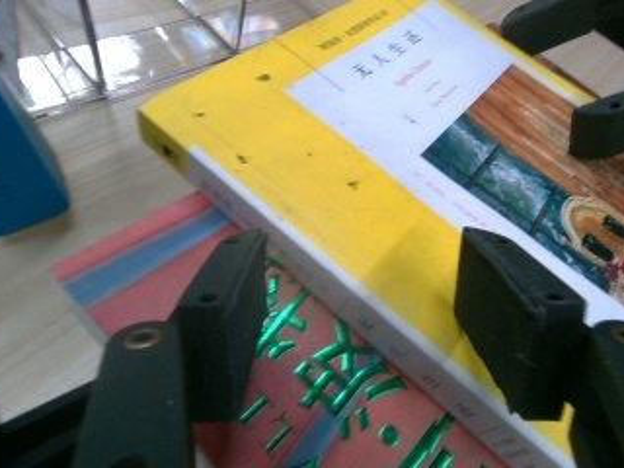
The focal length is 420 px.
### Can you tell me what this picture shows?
A yellow and white book with a picture on its cover lies over a red one with shiny green lettering, with black gripper parts around them.

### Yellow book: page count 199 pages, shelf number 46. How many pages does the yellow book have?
The yellow book has 199 pages.

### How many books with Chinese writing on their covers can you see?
There are two.

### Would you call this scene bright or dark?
Bright

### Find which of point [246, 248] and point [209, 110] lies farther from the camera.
Point [209, 110].

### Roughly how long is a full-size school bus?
About 11 to 14 metres

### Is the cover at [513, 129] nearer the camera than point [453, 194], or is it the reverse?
Point [453, 194].

